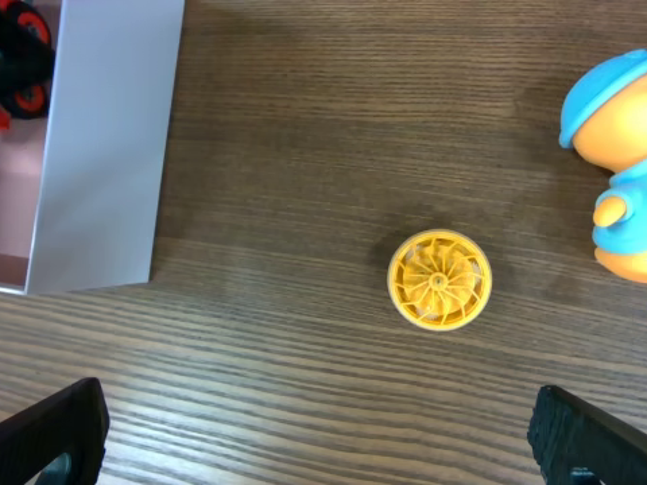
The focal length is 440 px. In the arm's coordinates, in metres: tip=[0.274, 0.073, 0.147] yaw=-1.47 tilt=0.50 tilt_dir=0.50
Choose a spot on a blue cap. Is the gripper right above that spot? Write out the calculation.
Blue cap: at (624, 68)
Spot straight below the gripper: (384, 310)
Error right in the picture ~ 0.107 m
Error up in the picture ~ 0.114 m
Picture right, in the arm's axes = (cos(yaw), sin(yaw)) = (cos(-1.47), sin(-1.47)) = (0.101, -0.995)
Picture up, in the arm's axes = (-sin(yaw), cos(yaw)) = (0.995, 0.101)
Move = error right * picture right + error up * picture up = 0.107 * (0.101, -0.995) + 0.114 * (0.995, 0.101) = (0.124, -0.095) m
New position = tip + move = (0.274, 0.073) + (0.124, -0.095) = (0.398, -0.022) m
Length of the move = sqrt(0.124**2 + (-0.095)**2) = 0.156 m
Lined up (within 0.02 m)? 0.156 >= 0.02, so no
